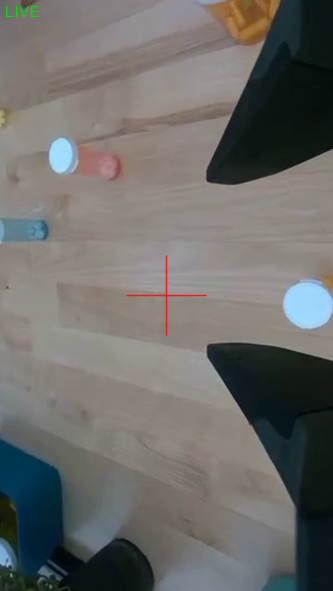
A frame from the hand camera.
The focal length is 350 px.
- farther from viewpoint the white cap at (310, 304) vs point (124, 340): Point (124, 340).
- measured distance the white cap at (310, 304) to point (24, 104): 36.1cm.
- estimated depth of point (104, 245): 34.1cm.
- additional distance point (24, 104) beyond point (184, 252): 7.5cm.
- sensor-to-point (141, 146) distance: 30.3cm.
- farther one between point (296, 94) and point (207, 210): Point (207, 210).
